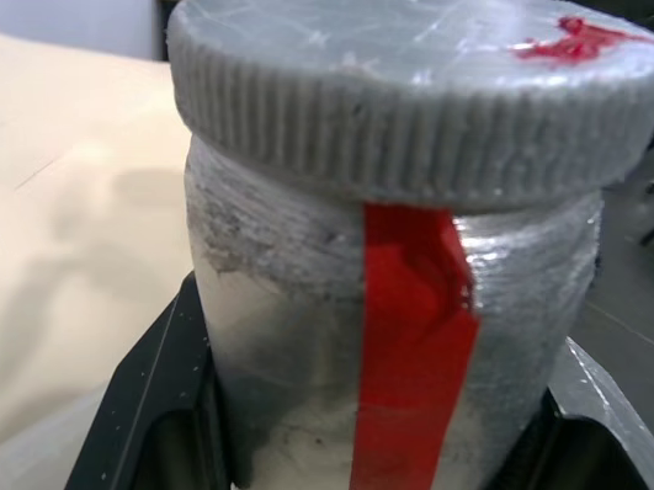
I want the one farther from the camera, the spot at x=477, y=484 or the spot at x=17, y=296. The spot at x=17, y=296
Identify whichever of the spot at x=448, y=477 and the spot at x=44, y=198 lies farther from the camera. The spot at x=44, y=198
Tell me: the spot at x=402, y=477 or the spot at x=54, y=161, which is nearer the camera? The spot at x=402, y=477
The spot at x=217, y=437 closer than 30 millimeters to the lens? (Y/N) N
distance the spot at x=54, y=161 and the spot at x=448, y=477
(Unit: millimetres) 444 millimeters
